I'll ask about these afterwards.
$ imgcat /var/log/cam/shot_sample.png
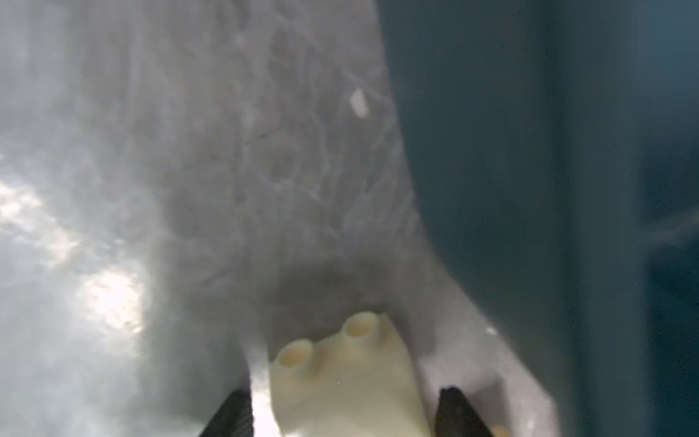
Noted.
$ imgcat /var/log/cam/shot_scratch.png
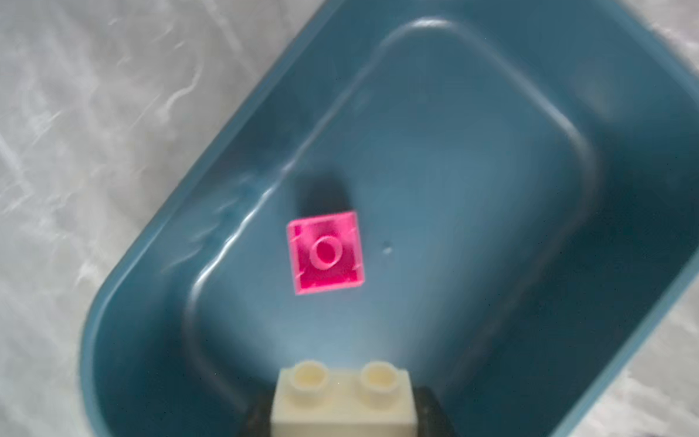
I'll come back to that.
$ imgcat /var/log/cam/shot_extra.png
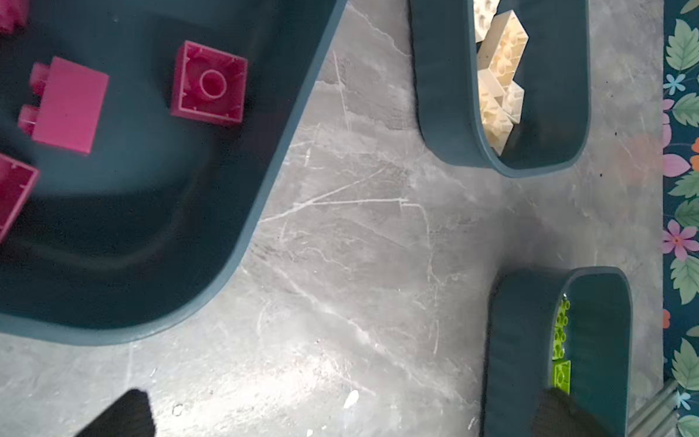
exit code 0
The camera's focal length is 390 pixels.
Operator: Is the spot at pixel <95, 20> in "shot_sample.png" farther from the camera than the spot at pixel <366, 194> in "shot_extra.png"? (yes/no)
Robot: No
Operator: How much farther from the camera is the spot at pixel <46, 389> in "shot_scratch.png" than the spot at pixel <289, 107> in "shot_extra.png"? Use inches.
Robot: 1.6 inches
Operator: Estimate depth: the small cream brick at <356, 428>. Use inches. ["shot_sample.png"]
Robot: Roughly 3.6 inches
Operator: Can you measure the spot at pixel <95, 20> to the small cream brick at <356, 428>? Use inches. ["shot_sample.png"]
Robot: Roughly 3.7 inches
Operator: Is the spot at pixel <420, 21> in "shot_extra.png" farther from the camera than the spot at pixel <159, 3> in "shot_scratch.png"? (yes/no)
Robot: Yes
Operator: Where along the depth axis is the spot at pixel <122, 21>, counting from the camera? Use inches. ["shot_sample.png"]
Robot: Roughly 2.8 inches
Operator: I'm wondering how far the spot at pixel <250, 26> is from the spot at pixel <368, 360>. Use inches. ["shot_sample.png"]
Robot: Roughly 2.8 inches
